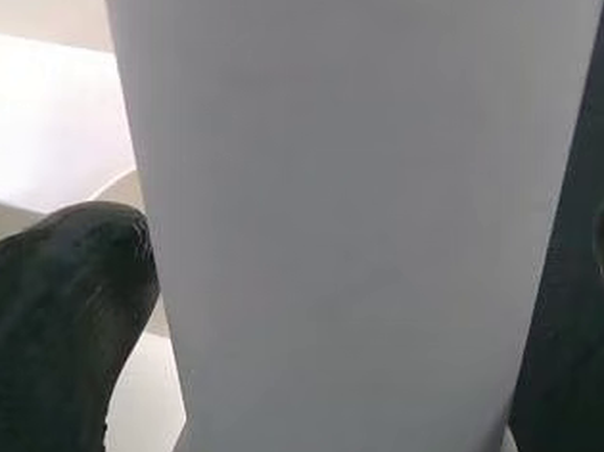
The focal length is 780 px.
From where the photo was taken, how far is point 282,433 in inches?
3.03

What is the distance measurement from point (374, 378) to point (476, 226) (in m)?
0.017

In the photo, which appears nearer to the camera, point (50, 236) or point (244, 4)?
point (244, 4)

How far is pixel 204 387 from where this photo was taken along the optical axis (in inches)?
3.13

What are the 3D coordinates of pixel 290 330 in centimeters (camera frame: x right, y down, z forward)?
(-0.1, 0.9, 6.8)

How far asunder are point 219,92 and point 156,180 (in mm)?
13

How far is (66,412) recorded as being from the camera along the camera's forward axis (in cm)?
7.2

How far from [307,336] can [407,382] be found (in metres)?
0.010

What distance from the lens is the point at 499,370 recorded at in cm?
7.8

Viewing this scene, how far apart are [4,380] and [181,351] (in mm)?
18

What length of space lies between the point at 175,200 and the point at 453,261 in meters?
0.024

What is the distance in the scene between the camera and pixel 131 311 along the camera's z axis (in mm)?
86

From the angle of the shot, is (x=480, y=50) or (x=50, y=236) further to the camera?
(x=50, y=236)

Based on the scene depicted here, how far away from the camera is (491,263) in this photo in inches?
2.56

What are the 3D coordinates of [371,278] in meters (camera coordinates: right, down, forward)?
(0.006, 0.004, 0.063)

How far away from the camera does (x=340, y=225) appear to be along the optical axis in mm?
61

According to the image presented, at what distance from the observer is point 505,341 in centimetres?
7.5

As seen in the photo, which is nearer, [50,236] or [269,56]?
[269,56]

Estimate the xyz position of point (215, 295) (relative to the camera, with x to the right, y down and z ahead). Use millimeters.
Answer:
(-8, 6, 69)

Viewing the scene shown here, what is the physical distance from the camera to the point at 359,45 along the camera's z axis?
0.172ft

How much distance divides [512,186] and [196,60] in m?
0.026
